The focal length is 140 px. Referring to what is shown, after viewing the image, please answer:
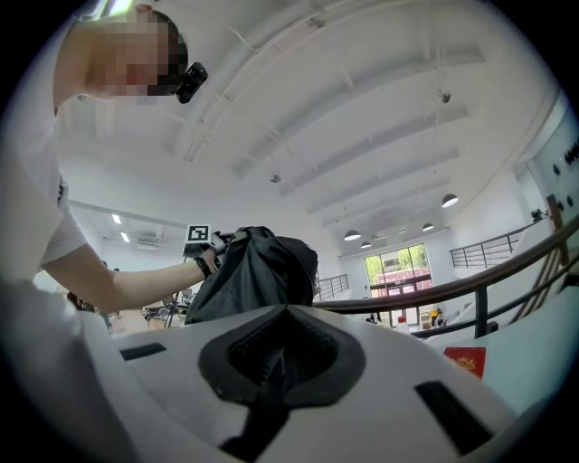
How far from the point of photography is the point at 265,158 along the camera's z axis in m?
2.489

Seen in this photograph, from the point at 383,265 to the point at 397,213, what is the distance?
8.579 ft

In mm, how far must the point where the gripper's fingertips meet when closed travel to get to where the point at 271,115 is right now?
2610

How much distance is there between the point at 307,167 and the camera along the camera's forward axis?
126.19 inches

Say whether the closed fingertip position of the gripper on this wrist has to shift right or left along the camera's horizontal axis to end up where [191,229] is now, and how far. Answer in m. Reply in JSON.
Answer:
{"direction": "left", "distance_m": 0.277}

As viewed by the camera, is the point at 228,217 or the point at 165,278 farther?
the point at 228,217

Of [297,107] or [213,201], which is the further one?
[213,201]

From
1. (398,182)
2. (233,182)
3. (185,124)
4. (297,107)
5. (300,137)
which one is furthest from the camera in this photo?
(398,182)

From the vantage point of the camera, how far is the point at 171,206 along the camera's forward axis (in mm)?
1806

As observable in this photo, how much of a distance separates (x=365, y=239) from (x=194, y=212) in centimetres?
674.3

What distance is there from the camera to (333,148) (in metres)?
2.689

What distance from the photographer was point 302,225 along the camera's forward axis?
15.720ft

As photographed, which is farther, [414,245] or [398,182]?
[414,245]

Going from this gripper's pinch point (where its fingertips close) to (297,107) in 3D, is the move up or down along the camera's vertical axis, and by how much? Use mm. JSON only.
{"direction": "up", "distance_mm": 2058}

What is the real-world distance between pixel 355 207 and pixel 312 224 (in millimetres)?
1809

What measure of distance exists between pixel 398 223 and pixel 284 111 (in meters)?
6.201

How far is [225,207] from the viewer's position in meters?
2.632

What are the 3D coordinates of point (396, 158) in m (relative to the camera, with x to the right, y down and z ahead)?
(2.841, -1.995, 2.822)

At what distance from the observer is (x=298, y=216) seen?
4.656 metres

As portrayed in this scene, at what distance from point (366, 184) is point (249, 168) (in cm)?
348.6

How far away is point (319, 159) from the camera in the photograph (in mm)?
2991

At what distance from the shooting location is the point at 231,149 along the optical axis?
2.296 metres

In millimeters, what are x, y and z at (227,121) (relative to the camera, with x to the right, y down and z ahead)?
(-1006, -1811, 1731)

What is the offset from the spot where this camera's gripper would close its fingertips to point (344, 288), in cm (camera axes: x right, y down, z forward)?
(275.7, 270.8, 628.1)

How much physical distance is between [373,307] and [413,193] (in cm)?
540.7

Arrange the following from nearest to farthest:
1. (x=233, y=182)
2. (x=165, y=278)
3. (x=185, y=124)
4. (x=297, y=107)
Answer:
1. (x=165, y=278)
2. (x=185, y=124)
3. (x=297, y=107)
4. (x=233, y=182)

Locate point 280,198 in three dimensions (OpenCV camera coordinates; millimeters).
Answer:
(-274, -1074, 4096)
